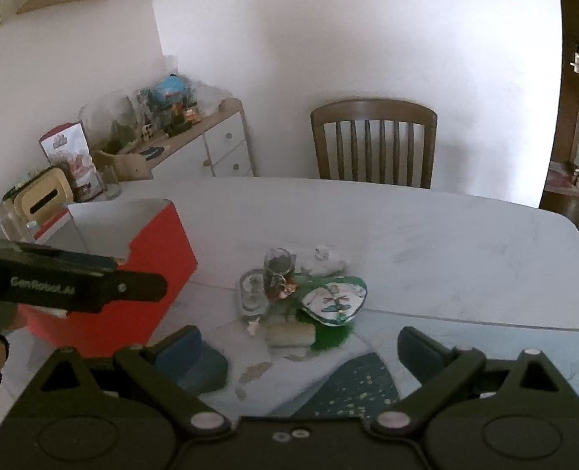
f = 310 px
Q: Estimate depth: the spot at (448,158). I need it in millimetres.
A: ~1086 millimetres
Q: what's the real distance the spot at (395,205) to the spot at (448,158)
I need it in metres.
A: ~0.78 metres
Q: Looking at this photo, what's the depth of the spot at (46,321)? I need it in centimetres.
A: ~26 centimetres
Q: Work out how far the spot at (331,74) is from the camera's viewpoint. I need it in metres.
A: ~1.06 metres
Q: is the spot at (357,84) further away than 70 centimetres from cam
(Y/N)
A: Y
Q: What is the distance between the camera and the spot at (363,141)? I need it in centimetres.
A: ~111 centimetres
